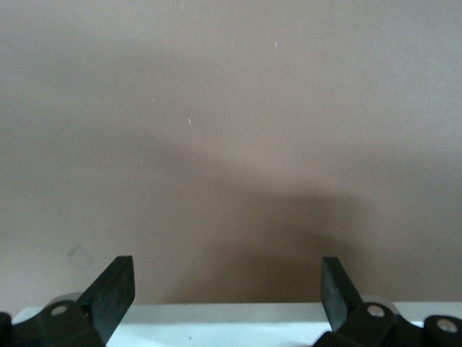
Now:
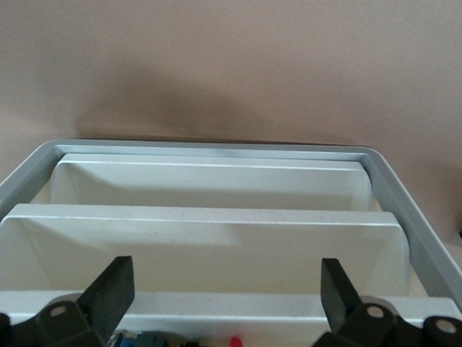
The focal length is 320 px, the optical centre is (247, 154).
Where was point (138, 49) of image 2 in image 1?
[215, 262]
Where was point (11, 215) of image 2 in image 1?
out of view
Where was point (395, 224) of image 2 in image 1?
out of view
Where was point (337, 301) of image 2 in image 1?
on the gripper
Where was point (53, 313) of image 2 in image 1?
on the gripper
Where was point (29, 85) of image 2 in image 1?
hidden
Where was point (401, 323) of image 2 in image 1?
on the gripper
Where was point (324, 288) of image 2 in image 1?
on the gripper
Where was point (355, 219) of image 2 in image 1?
out of view
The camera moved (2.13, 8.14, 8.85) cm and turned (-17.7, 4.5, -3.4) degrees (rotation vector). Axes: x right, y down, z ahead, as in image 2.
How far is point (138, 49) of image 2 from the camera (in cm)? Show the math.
Same point in image 1: (215, 262)
Lens distortion: small
Corrected for the turn = (215, 262) rotated by (17.7, -4.5, 3.4) degrees = (188, 157)
Parallax in y = 157 - 49 = 108 px
Pixels from centre = 157 - 154 = 3 px
Depth = (focal length × move down - pixels from centre × move ahead) / parallax = (320 × 8.14 - 3 × 8.85) / 108 = (2604.8 - 26.55) / 108 = 2578.25 / 108 = 23.9 cm
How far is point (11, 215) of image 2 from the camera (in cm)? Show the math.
Same point in image 1: out of view, so can't triangulate
Depth by eye ≈ 19.4 cm
